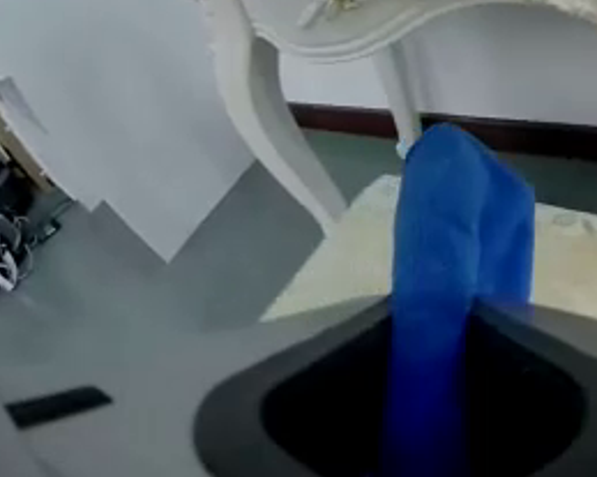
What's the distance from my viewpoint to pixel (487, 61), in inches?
Somewhere near 23.0 in.
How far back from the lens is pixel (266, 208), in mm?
Maybe 1006 mm.
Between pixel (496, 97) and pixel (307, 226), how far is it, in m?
That's roughly 0.559 m.
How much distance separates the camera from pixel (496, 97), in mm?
It's about 646 mm away.
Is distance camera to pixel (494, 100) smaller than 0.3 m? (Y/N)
N
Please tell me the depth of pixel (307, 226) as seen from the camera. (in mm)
Somewhere near 907 mm.
